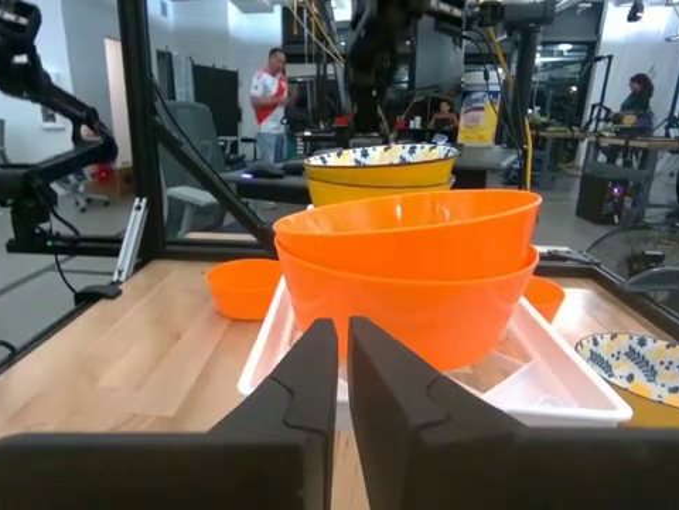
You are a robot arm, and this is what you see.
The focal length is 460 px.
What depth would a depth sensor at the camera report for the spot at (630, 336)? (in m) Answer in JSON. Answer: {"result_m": 0.448}
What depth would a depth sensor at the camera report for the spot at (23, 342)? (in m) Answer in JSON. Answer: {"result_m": 0.486}
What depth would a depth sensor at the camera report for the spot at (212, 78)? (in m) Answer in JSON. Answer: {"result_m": 5.630}
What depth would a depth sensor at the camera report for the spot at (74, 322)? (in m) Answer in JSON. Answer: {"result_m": 0.535}
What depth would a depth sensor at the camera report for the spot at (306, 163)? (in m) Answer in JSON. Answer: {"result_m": 0.347}
